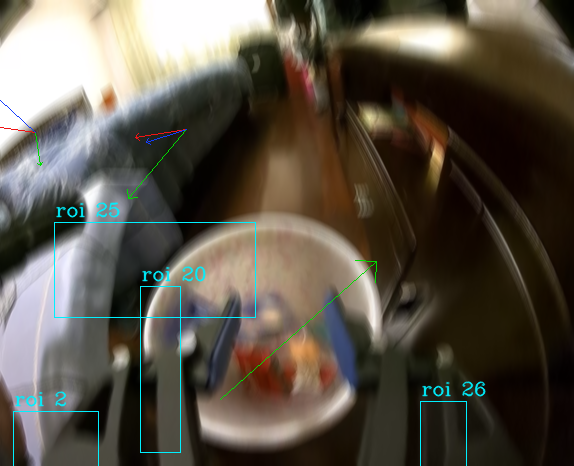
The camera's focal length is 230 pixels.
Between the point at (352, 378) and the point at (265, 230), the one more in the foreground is the point at (352, 378).
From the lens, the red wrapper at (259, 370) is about 287 millimetres away.
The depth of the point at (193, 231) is 941 millimetres.
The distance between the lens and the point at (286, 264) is 292 millimetres.
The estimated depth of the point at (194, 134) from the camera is 939 millimetres.
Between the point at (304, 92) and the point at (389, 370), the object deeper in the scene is the point at (304, 92).
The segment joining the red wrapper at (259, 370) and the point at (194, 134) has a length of 1002 millimetres.
